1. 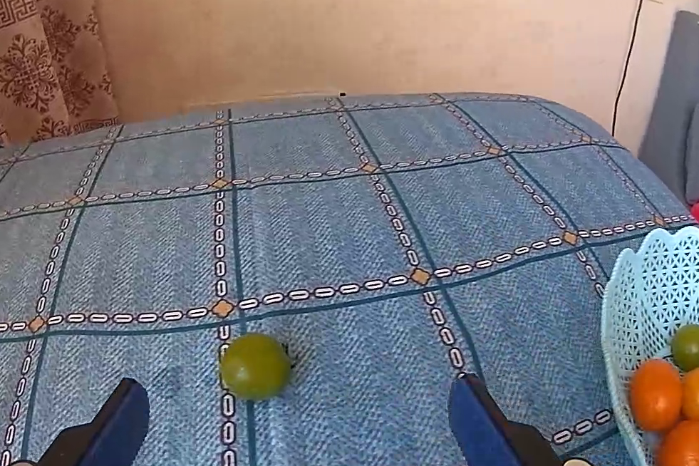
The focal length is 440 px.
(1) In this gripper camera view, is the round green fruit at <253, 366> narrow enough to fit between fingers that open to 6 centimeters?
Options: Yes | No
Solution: Yes
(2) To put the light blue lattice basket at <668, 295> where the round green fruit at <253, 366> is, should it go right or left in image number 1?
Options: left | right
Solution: left
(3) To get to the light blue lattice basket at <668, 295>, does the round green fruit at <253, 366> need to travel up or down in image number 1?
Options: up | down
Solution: up
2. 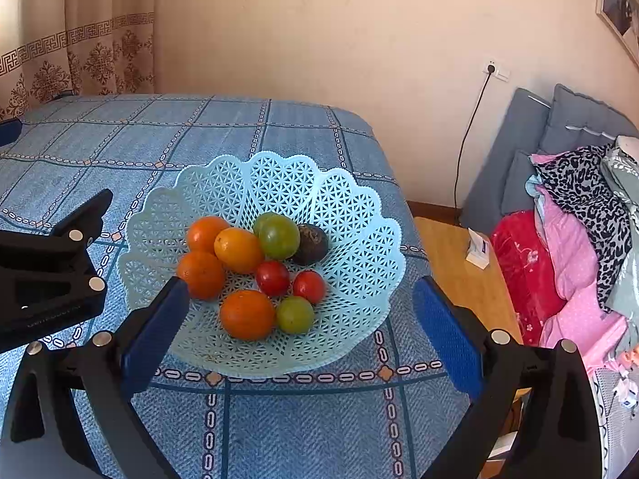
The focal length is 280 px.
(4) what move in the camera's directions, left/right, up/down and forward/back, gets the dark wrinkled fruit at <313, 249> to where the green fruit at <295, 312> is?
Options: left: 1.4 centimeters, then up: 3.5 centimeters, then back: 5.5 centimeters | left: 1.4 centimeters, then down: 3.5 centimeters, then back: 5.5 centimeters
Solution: left: 1.4 centimeters, then down: 3.5 centimeters, then back: 5.5 centimeters
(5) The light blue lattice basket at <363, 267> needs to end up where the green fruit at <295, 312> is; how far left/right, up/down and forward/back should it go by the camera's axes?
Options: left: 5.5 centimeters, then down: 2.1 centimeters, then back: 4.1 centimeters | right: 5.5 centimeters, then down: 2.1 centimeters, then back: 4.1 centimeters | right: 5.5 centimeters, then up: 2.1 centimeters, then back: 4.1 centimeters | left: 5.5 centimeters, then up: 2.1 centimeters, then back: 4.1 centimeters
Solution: left: 5.5 centimeters, then down: 2.1 centimeters, then back: 4.1 centimeters
